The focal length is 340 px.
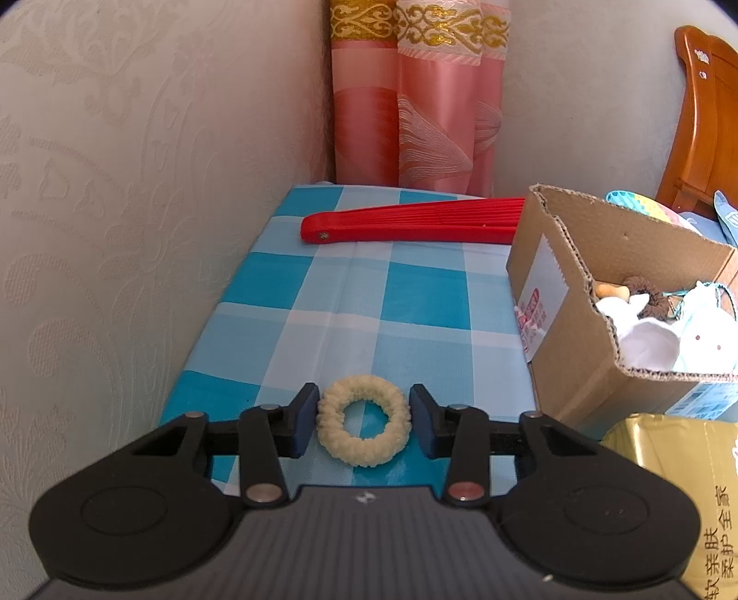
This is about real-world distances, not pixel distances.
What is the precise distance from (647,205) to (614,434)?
41.3 centimetres

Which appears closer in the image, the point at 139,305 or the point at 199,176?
the point at 139,305

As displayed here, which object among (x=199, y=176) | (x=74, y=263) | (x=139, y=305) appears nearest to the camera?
(x=74, y=263)

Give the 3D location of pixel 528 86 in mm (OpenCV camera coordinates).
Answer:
(449, -614, 718)

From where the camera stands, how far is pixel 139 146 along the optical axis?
4.74 inches

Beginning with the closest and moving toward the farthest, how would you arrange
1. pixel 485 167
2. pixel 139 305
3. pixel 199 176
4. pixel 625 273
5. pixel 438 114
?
pixel 139 305 → pixel 199 176 → pixel 625 273 → pixel 438 114 → pixel 485 167

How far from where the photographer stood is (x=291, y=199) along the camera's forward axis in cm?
31.6

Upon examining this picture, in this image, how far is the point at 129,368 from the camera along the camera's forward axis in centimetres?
13.6

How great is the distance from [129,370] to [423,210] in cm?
23.8

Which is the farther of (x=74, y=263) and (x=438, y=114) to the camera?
(x=438, y=114)

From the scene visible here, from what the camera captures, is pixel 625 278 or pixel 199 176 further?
pixel 625 278

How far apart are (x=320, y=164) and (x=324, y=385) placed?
1.110 feet

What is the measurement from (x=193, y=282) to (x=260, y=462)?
152 millimetres

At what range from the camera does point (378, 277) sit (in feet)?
0.770

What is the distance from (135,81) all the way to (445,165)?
13.07 inches

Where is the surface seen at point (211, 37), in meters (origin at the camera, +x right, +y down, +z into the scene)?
(-0.093, -0.165, 0.143)

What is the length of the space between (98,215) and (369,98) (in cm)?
37.7

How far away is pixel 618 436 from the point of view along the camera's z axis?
9.6 centimetres

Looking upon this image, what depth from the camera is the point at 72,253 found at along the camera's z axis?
0.095 m

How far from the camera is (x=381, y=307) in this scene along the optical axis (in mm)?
214

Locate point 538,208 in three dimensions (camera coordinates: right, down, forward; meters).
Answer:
(0.098, -0.057, 0.171)

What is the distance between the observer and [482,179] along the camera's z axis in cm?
48.6

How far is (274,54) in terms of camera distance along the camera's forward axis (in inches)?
8.98
